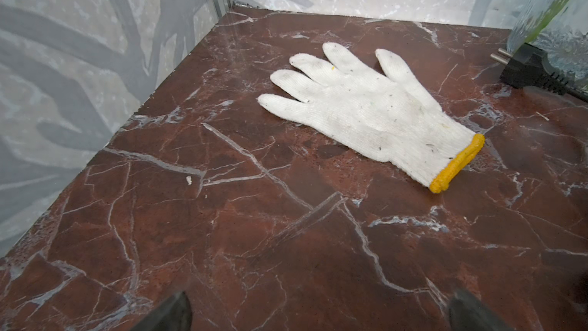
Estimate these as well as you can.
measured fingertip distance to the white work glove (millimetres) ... 178
